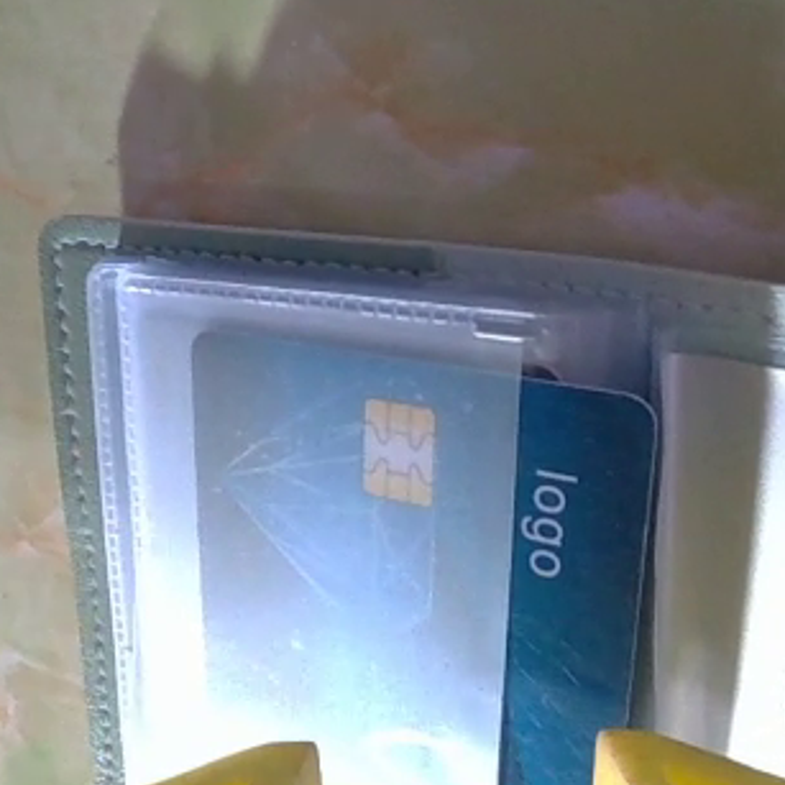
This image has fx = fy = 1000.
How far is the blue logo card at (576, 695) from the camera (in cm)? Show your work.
Physical size ≈ 1.4 cm
Edge pixels: (505, 692), (631, 699)
Apparent size = √((631 - 505)² + (699 - 692)²) = 126 px
Depth = focal length · physical size / apparent size = 1000 · 1.4 / 126 = 11.1 cm
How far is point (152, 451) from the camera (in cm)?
12.5
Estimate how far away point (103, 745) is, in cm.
16.2
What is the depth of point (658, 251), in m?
0.101
